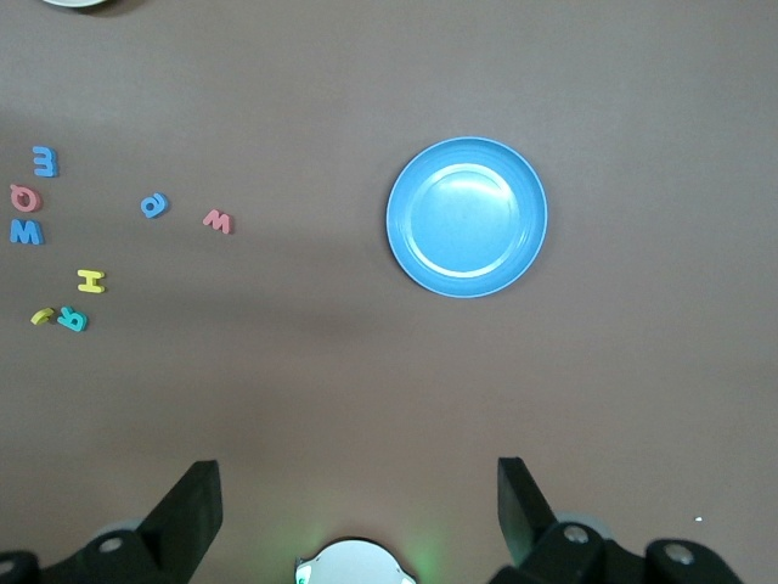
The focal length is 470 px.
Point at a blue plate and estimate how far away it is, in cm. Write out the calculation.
Position in the image: (466, 212)
Endpoints: (387, 217), (546, 217)
Size in the image = 546 - 387 = 159 px
Physical size ≈ 19.4 cm
Depth = focal length × physical size / size in the image = 470 × 19.4 / 159 = 57.3 cm
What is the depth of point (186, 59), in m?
0.567
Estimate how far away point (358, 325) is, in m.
0.638
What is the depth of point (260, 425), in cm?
68.0
